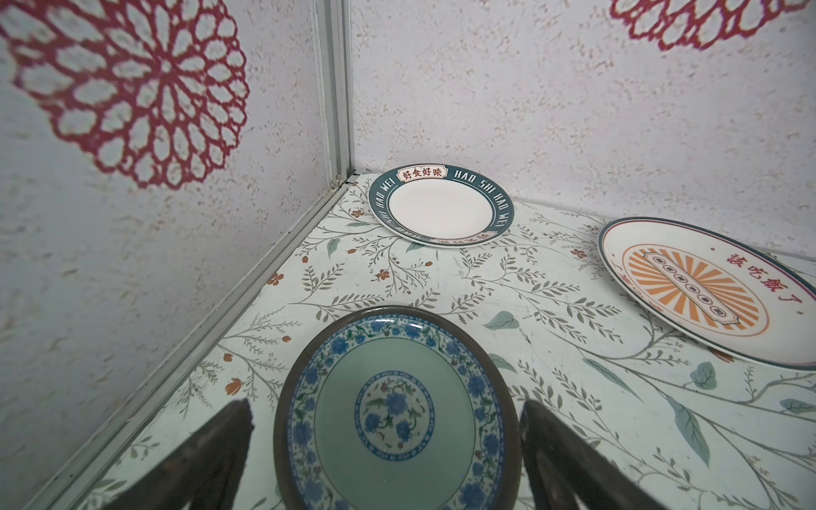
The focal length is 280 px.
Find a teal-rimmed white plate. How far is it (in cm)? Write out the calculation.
Location: (437, 204)
Opposite edges: (370, 205), (513, 205)
Apparent size = 513 - 370 = 143 px
True size ≈ 17.7 cm
Depth = focal length × true size / apparent size = 280 × 17.7 / 143 = 34.7 cm
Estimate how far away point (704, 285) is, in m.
0.284
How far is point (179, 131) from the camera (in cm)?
23.8
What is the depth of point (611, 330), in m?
0.246
